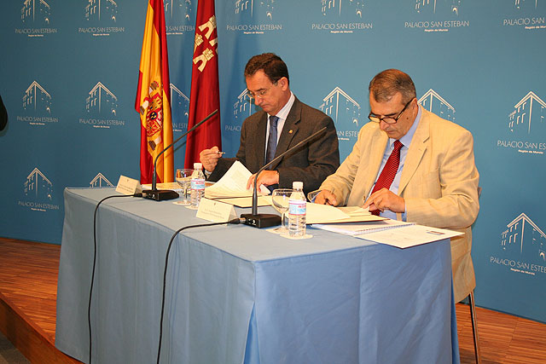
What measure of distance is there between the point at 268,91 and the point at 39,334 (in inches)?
70.9

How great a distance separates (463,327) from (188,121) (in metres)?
2.57

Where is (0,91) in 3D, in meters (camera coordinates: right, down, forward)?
(-2.65, -0.88, 5.16)

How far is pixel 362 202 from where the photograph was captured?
2512 mm

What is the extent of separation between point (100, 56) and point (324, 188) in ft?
10.4

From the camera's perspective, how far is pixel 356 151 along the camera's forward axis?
8.89 ft

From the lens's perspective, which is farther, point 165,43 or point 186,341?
point 165,43

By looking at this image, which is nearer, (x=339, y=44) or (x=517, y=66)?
(x=517, y=66)

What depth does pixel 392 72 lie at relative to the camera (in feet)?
7.28

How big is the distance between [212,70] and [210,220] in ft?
8.66

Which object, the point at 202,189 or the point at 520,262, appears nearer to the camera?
the point at 202,189

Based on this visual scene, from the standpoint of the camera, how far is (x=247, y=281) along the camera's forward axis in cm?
133

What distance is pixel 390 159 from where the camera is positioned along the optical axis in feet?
7.99

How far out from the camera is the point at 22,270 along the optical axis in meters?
4.11

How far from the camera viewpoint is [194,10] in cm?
457

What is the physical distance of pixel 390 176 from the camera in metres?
2.40

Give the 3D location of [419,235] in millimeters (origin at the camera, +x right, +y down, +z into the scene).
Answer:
(464, 171, 1685)

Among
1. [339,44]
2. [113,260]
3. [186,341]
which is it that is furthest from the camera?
[339,44]

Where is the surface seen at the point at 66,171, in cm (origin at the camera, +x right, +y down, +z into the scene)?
(-198, -10, 508)

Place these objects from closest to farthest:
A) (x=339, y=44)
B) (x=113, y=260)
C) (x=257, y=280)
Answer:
(x=257, y=280) → (x=113, y=260) → (x=339, y=44)

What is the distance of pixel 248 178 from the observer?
256 centimetres

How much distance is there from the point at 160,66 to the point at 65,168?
1.51m

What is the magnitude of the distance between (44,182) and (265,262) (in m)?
4.38
